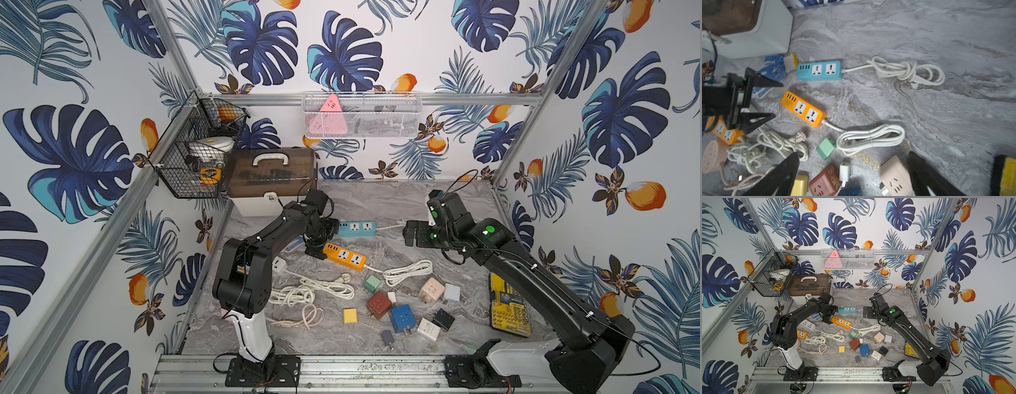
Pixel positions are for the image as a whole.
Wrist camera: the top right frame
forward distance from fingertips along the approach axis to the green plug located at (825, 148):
0.158 meters
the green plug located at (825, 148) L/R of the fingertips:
left
